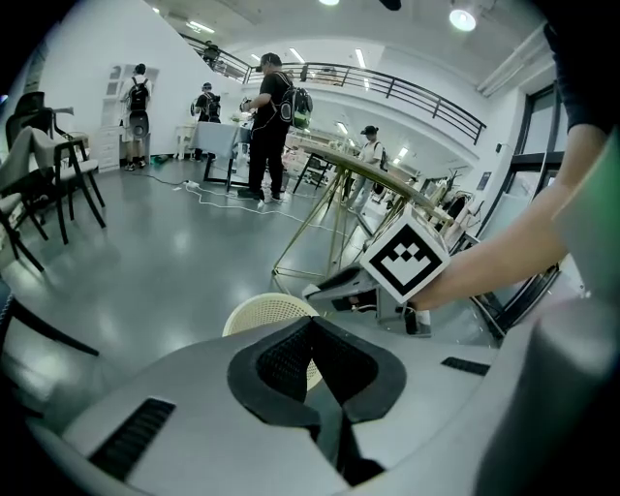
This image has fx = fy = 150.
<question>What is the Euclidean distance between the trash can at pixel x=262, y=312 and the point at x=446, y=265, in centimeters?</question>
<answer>47.4</answer>
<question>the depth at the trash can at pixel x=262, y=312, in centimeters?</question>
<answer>43.0</answer>
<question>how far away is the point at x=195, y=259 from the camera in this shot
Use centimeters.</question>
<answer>74.5</answer>
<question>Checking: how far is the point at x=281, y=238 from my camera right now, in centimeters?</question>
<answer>124.0</answer>
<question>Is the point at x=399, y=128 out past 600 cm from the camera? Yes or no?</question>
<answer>No.</answer>
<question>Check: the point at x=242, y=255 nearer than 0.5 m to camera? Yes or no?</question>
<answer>No.</answer>
